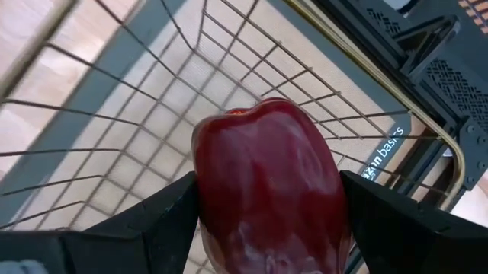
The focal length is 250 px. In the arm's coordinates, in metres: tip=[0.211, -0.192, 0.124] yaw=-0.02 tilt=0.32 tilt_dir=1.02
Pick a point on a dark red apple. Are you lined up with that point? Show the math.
Dark red apple: at (266, 182)
Going straight down, the gripper lands at: (268, 179)
Offset right in the picture ≈ -0.008 m
Offset up in the picture ≈ 0.006 m
Picture right, in the arm's axes = (cos(yaw), sin(yaw)) = (cos(-0.02), sin(-0.02)) = (1.000, -0.020)
Picture up, in the arm's axes = (-sin(yaw), cos(yaw)) = (0.020, 1.000)
Move = offset right × picture right + offset up × picture up = -0.008 × (1.000, -0.020) + 0.006 × (0.020, 1.000) = (-0.008, 0.006) m
New position = tip + move = (0.211, -0.192) + (-0.008, 0.006) = (0.203, -0.186) m
Distance to move = √((-0.008)² + 0.006²) = 0.010 m
Lined up (within 0.02 m)? 0.010 < 0.02, so yes
